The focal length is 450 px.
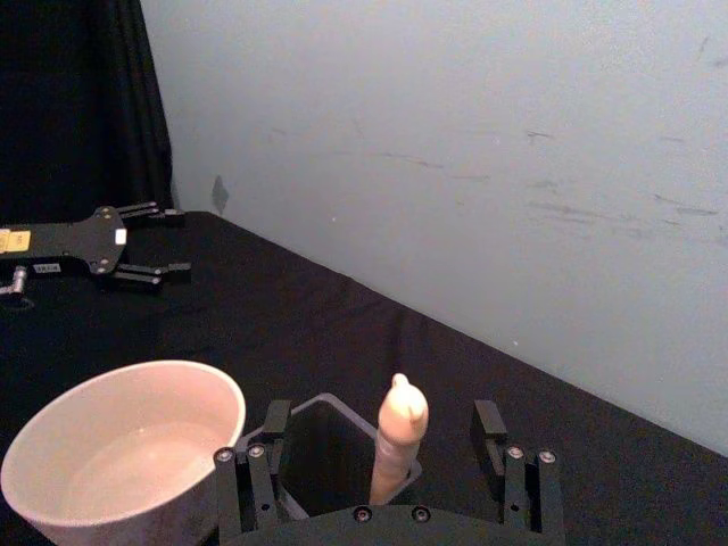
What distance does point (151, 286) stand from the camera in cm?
36.9

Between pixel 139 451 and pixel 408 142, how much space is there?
382 mm

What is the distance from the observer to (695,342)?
0.340 m

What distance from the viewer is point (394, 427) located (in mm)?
156

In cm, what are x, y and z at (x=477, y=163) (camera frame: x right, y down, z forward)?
(11.2, -10.7, 43.4)

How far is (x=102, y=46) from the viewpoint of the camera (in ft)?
2.777

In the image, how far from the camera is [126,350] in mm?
478

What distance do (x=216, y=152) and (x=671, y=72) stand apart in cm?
70.4

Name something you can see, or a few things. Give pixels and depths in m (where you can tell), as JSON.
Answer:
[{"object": "holder", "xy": [305, 423], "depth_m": 0.217}, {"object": "cup", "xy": [68, 518]}, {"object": "handle", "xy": [400, 433], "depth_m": 0.155}]

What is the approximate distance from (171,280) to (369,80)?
1.001 ft

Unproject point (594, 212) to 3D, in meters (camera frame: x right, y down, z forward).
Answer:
(0.192, -0.051, 0.367)

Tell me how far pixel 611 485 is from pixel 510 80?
1.085 ft

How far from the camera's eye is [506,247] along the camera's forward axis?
17.18 inches

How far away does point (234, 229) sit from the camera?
2.653 feet

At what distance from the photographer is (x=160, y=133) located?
93.6 centimetres

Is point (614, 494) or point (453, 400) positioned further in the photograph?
point (453, 400)

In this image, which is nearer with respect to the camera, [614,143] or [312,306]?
[614,143]

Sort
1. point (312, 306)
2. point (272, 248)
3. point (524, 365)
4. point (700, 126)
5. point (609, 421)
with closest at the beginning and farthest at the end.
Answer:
point (700, 126), point (609, 421), point (524, 365), point (312, 306), point (272, 248)
